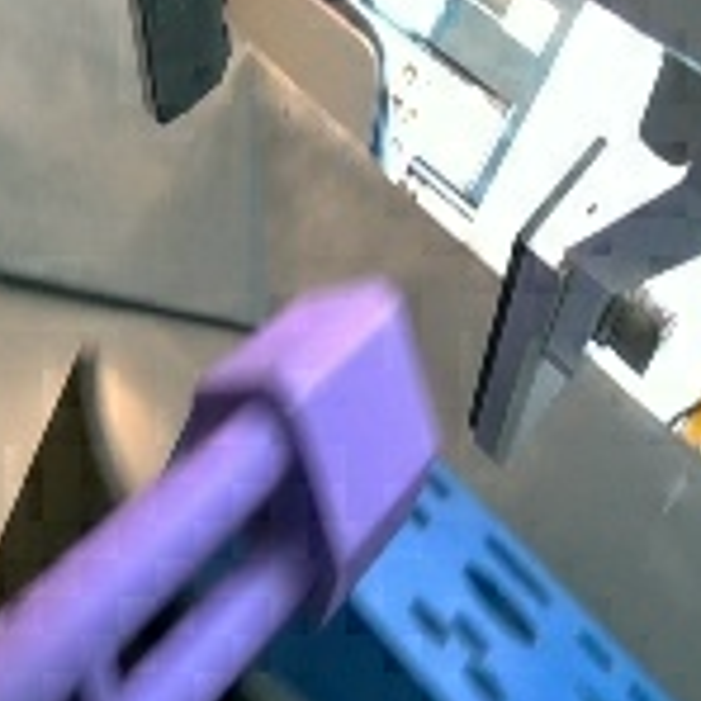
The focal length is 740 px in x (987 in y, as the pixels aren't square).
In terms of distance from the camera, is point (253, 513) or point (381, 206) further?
point (381, 206)

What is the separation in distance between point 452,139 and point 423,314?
2582mm

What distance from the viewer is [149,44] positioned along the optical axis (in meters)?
0.166

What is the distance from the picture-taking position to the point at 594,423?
57.0 centimetres

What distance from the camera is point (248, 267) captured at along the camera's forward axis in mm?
630

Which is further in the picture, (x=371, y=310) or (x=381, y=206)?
(x=381, y=206)

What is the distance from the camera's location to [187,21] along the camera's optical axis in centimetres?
17.0

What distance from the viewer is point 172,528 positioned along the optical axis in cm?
14.8

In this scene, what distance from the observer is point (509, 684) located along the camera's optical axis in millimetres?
296

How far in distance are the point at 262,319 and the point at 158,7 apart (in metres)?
0.478

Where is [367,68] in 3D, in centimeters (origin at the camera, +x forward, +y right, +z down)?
(133.8, 2.7, -37.9)

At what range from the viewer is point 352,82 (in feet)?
4.402

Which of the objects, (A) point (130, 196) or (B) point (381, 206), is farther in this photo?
(B) point (381, 206)

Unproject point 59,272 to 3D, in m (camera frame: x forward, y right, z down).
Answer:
(0.417, -0.169, -0.034)

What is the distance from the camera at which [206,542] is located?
15.8 cm

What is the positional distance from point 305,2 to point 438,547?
1131mm

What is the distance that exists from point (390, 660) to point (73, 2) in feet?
1.233

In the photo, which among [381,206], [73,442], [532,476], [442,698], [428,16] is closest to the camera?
[73,442]

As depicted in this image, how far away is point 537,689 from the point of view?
31.2 cm

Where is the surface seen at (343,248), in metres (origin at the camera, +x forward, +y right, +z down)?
(0.646, -0.007, -0.066)

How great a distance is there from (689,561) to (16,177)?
0.482 m

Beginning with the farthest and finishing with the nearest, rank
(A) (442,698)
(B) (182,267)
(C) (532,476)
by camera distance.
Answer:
(C) (532,476) > (B) (182,267) > (A) (442,698)

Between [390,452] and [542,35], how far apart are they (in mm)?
3137
